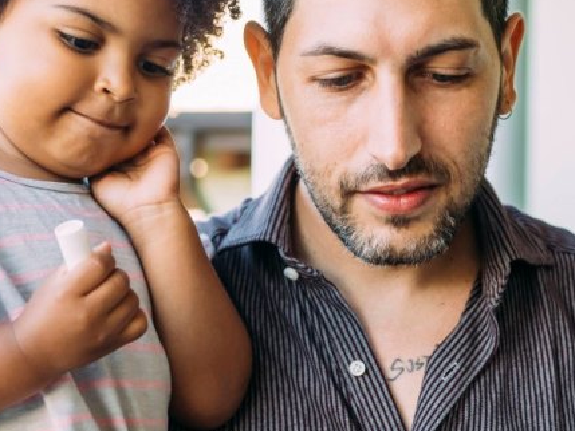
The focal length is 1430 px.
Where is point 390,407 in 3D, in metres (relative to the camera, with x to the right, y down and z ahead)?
(0.16, 0.30, 2.21)

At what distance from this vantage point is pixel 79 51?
204 cm

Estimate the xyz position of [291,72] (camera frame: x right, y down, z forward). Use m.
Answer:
(0.01, -0.22, 2.30)

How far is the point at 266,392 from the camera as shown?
224 cm

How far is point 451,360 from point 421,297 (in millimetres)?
174

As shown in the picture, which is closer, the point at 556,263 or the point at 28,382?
the point at 28,382

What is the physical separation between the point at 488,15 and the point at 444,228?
0.38m

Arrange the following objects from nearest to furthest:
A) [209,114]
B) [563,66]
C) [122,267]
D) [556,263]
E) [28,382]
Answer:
[28,382] → [122,267] → [556,263] → [563,66] → [209,114]

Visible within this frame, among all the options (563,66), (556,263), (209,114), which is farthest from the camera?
(209,114)

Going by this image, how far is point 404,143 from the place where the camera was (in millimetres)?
2148

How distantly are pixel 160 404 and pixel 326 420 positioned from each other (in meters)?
0.33

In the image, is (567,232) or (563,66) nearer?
(567,232)

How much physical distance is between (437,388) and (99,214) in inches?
22.7

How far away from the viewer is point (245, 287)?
2363mm

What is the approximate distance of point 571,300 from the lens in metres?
2.36

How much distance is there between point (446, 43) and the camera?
2.21 m

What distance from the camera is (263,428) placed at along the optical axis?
7.26 ft

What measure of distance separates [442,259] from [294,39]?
0.44m

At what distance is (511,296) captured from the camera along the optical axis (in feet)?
7.72

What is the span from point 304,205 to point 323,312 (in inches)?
9.4

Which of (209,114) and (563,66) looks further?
(209,114)

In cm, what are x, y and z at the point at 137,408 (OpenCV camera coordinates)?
(-20, 26, 193)

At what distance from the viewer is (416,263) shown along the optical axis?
2.26m
